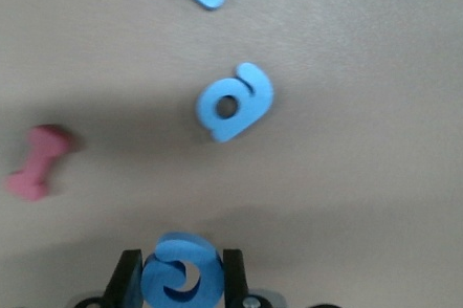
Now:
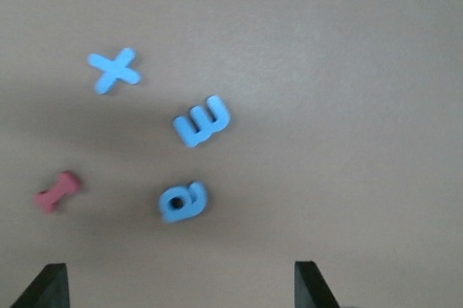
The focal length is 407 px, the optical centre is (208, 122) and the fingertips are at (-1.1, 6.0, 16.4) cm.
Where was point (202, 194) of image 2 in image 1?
[263, 79]
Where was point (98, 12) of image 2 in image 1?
out of view
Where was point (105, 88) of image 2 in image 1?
out of view
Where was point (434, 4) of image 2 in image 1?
out of view
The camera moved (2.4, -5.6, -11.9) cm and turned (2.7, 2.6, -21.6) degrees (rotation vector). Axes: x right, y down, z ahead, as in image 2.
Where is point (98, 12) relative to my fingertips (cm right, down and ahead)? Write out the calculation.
Same point in image 1: out of view, so can't triangulate
Depth ≈ 28.8 cm
Right of the camera = (x - centre x) · depth / focal length = (98 - 208) · 28.8 / 407 = -7.8 cm
Down from the camera = (y - centre y) · depth / focal length = (12 - 122) · 28.8 / 407 = -7.8 cm
Offset = (right, down, depth) - fingertips = (-7.8, -7.8, 28.8) - (-1.1, 6.0, 16.4) = (-6.7, -13.8, 12.4) cm
Would closing now pinch that exact spot? no
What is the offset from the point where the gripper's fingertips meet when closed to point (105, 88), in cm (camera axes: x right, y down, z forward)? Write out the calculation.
Same point in image 1: out of view, so can't triangulate
Depth ≈ 28.5 cm
Right of the camera = (x - centre x) · depth / focal length = (105 - 208) · 28.5 / 407 = -7.2 cm
Down from the camera = (y - centre y) · depth / focal length = (88 - 122) · 28.5 / 407 = -2.4 cm
Offset = (right, down, depth) - fingertips = (-7.2, -2.4, 28.5) - (-1.1, 6.0, 16.4) = (-6.1, -8.4, 12.1) cm
Would closing now pinch that exact spot? no
